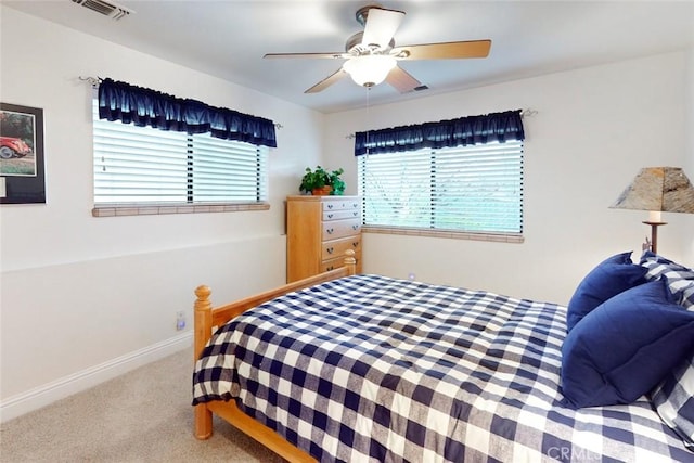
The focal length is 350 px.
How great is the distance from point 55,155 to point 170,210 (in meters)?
0.86

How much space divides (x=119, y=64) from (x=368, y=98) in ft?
7.78

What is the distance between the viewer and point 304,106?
436 centimetres

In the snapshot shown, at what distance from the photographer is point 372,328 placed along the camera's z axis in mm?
1809

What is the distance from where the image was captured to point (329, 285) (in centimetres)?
255

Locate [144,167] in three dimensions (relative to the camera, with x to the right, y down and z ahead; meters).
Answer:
(-1.64, -0.52, 2.88)

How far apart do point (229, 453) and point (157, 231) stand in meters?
1.85

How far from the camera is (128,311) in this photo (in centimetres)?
275

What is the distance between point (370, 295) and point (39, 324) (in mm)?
2145

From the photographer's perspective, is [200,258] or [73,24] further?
[200,258]

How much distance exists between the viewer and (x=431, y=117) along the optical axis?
155 inches

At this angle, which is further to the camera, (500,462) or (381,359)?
(381,359)

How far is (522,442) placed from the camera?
1078mm

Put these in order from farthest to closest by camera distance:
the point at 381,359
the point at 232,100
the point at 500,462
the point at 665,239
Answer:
1. the point at 232,100
2. the point at 665,239
3. the point at 381,359
4. the point at 500,462

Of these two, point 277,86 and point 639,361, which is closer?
point 639,361

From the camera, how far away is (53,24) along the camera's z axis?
2.31 meters

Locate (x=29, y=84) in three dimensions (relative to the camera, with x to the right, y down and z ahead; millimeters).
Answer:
(-1991, -926, 2227)

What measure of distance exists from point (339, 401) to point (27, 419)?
6.87 feet

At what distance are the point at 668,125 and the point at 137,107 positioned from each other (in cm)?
418

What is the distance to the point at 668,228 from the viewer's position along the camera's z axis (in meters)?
2.88

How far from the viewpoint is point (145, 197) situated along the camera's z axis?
9.55 feet

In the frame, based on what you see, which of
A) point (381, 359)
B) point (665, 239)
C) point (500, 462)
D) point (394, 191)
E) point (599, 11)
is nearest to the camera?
point (500, 462)

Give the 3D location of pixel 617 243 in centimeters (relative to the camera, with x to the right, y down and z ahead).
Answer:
(235, 10, 308)
